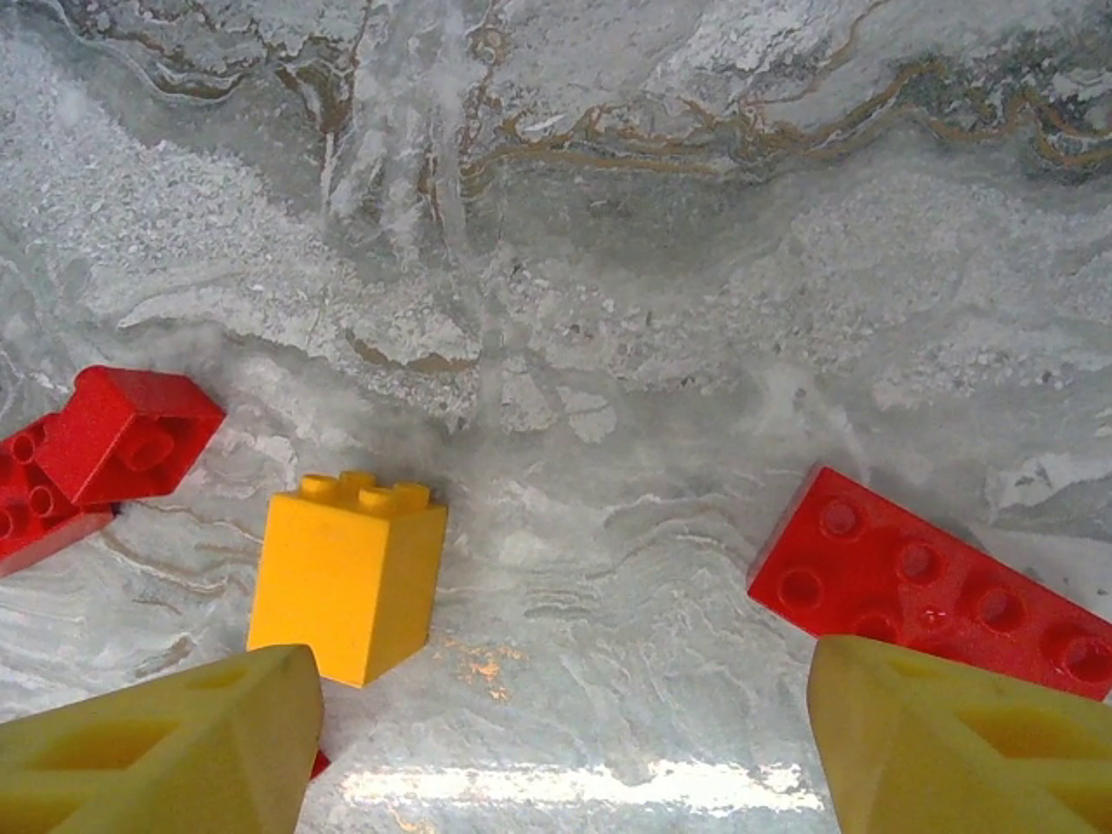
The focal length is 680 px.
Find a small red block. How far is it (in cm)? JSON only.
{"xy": [132, 430], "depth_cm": 17.2}
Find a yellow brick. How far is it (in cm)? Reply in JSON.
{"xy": [350, 565], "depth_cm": 15.2}
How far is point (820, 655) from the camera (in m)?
0.090
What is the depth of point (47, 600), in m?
0.214
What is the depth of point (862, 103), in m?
0.155
